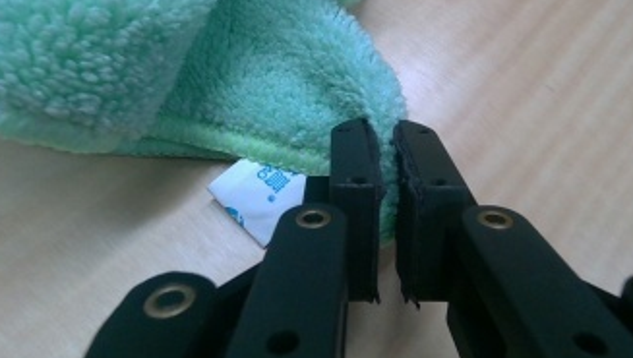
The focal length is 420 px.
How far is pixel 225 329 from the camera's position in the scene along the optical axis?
0.066m

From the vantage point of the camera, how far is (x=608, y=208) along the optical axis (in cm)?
14.4

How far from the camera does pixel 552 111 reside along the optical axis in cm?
15.5

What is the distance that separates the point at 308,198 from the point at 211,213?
34 mm

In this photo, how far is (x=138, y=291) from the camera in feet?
0.212

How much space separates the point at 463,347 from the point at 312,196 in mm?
42

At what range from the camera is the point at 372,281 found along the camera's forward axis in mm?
87

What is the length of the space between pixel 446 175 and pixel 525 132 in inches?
3.46

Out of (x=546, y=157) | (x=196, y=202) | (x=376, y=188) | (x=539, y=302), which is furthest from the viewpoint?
(x=546, y=157)

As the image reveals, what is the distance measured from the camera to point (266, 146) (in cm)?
11.8

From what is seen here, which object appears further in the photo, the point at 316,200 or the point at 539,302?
the point at 316,200

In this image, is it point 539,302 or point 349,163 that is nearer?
point 539,302

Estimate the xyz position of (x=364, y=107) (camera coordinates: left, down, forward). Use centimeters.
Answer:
(-1.3, -1.9, 10.9)

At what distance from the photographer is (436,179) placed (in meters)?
0.082

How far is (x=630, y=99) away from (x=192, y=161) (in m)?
0.169

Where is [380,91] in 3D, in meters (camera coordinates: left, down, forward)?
(-0.017, -0.023, 0.111)

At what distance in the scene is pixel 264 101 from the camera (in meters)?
0.118
